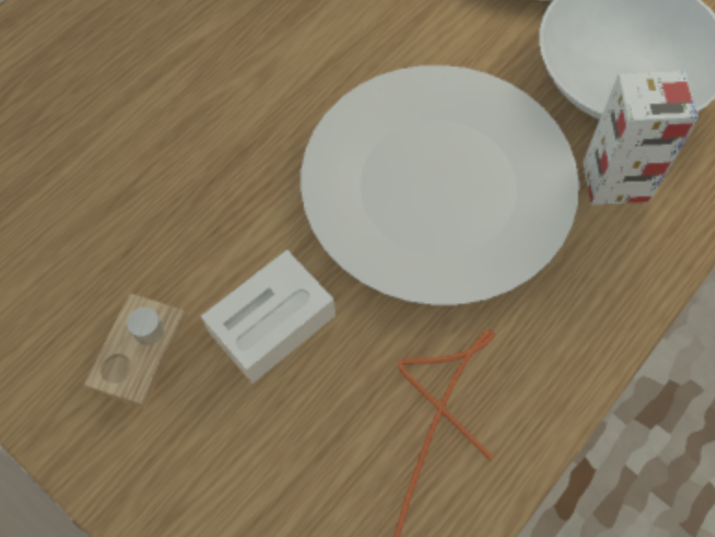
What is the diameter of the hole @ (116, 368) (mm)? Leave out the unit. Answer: 25
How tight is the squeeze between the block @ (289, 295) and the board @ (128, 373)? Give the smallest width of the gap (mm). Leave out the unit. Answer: 23
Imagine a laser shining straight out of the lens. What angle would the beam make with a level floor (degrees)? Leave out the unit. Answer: 65
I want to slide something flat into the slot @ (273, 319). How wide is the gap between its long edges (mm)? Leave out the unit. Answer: 14
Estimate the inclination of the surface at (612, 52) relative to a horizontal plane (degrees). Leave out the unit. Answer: 3
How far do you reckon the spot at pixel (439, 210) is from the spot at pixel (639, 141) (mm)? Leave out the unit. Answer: 186
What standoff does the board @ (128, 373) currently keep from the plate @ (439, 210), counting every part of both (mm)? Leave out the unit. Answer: 129
